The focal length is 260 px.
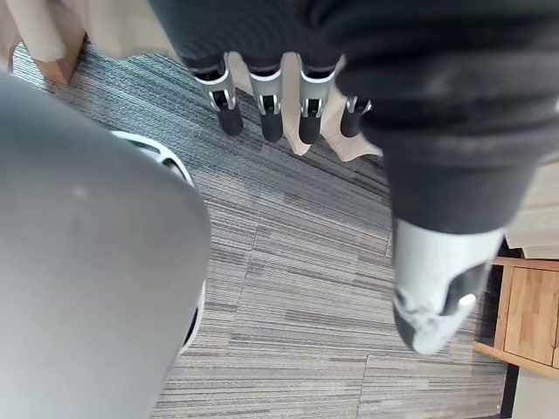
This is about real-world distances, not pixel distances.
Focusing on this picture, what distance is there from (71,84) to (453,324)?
71.9cm

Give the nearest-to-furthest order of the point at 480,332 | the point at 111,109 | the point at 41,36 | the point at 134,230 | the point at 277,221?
the point at 134,230, the point at 41,36, the point at 111,109, the point at 277,221, the point at 480,332

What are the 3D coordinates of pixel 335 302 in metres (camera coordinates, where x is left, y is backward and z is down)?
(-0.151, -0.812, 0.265)

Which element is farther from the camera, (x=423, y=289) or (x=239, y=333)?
(x=239, y=333)

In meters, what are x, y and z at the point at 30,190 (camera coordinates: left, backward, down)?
(0.090, -0.091, -0.009)

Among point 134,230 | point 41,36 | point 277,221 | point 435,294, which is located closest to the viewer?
point 435,294

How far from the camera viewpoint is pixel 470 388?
44.72 inches

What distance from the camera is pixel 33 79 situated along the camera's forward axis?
494mm

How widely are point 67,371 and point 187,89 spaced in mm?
655

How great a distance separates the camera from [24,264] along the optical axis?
0.300 feet

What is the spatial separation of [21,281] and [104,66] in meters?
0.645

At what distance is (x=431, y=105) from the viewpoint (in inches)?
1.81

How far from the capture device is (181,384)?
1.940 ft

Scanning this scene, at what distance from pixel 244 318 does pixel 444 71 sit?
0.702 metres

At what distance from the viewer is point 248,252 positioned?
0.680 m

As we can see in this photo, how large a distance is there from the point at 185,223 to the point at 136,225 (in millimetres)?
27

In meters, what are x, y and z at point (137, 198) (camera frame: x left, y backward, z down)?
(0.067, -0.119, -0.008)

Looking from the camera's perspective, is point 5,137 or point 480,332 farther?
point 480,332

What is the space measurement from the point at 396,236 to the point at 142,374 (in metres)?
0.135

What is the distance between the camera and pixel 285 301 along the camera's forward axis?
728 millimetres

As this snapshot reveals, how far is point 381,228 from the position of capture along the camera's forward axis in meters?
0.910

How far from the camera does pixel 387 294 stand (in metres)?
0.919

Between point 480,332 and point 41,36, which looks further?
point 480,332
